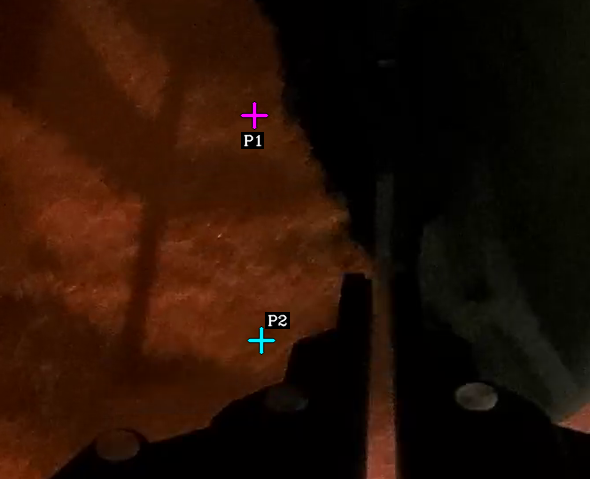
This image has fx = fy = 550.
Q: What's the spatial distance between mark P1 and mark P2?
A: 60mm
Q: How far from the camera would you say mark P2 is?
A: 141mm
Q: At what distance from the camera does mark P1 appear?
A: 145mm
